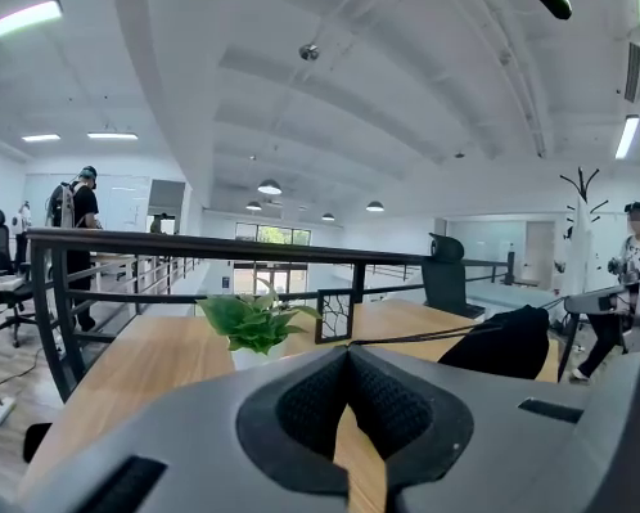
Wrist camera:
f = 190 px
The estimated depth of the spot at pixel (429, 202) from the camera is 469.3 cm.
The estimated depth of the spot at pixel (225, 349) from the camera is 43.4 cm.
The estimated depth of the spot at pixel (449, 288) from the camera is 98.8 cm.
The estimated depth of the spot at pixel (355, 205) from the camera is 659.4 cm.
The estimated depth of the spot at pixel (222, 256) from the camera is 74.1 cm.
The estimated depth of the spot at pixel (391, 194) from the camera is 564.8 cm.
